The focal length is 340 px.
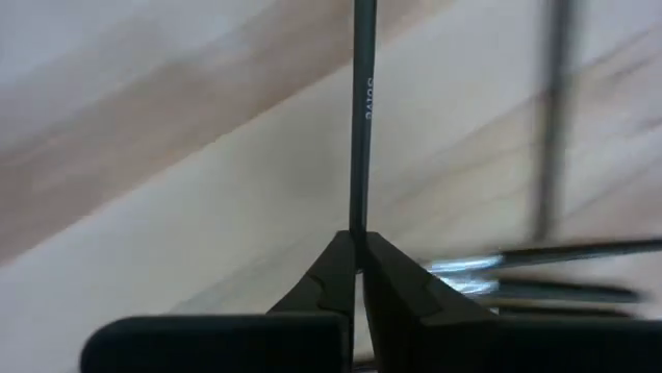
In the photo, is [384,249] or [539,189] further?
[539,189]

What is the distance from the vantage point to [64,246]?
0.366 ft

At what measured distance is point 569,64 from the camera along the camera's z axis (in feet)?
0.417

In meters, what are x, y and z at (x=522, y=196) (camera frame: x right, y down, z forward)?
(0.079, 0.004, 0.137)

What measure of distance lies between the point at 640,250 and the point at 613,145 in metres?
0.057

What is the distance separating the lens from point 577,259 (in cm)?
15.0

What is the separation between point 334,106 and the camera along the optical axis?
11.6 cm

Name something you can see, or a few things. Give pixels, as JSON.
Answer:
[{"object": "thin dark paintbrush handle", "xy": [361, 114]}]

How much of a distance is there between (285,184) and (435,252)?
0.218ft

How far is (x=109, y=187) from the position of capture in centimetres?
11.0

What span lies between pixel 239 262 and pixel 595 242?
0.155 meters

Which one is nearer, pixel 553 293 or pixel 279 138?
pixel 279 138

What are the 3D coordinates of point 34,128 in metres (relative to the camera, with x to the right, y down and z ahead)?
(-0.090, -0.018, 0.102)

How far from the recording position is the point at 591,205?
0.474ft

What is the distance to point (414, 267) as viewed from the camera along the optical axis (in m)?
0.080

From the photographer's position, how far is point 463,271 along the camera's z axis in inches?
5.51

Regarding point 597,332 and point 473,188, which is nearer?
point 597,332
